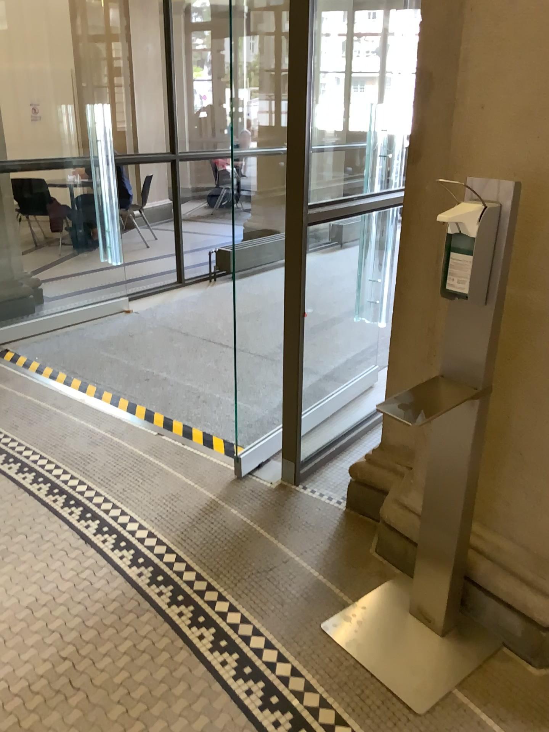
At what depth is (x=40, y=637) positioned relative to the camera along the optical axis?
6.10 ft

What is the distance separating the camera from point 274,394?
3.44m

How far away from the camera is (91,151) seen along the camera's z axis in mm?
4453

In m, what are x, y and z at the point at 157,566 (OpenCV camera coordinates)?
(-0.42, 0.72, 2.16)

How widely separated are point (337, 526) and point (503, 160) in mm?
1466

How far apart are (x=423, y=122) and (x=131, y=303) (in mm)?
3389

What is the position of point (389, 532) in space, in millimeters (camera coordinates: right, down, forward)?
(424, 628, 2279)

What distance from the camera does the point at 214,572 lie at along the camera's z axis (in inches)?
84.3

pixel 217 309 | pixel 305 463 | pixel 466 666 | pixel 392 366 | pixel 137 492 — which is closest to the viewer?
pixel 466 666

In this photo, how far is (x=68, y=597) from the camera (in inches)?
79.2

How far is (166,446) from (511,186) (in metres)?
2.04

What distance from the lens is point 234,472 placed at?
272 cm

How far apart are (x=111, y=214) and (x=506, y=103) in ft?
11.8

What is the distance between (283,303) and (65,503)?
3.96 ft

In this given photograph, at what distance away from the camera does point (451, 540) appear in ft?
5.83

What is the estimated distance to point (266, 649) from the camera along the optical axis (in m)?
1.83

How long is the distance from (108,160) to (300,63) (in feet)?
9.26

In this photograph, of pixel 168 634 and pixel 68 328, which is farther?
pixel 68 328

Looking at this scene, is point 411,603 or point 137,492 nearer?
point 411,603

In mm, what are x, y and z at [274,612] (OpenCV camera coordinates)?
(-4, 801, 1968)

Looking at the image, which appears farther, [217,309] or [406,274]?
[217,309]

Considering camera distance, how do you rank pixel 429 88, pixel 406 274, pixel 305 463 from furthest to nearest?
pixel 305 463 > pixel 406 274 > pixel 429 88

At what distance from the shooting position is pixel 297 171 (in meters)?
2.17
